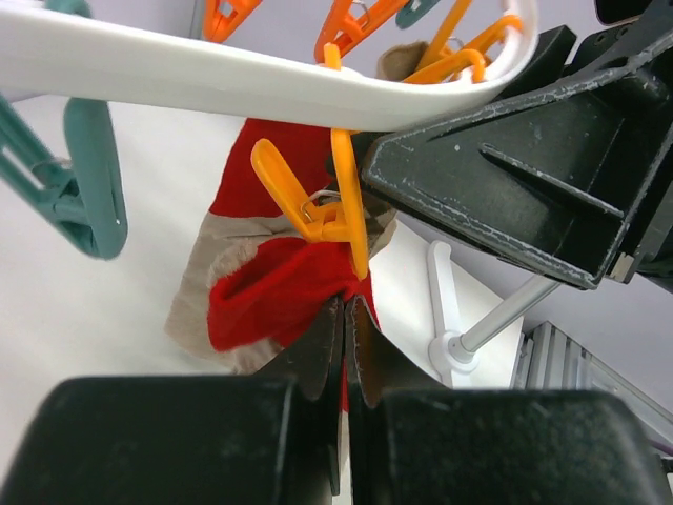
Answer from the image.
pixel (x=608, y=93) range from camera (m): 0.133
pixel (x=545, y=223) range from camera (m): 0.137
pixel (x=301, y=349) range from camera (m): 0.094
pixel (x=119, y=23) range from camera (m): 0.539
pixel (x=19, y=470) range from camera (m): 0.030
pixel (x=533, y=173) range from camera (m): 0.128
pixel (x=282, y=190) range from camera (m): 0.131
